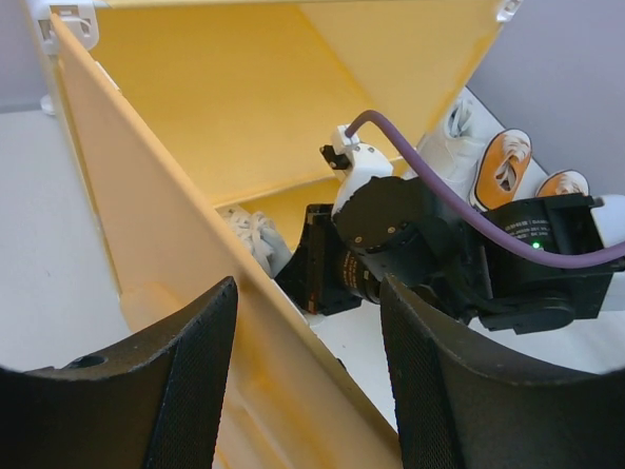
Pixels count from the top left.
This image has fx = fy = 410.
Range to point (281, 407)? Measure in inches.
Approx. 6.4 in.

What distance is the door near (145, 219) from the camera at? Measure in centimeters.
Approx. 20.0 cm.

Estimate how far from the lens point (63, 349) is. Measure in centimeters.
Approx. 43.6 cm.

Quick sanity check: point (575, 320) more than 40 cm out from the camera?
Yes.

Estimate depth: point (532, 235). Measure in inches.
Approx. 10.1 in.

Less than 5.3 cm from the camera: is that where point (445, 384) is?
No.

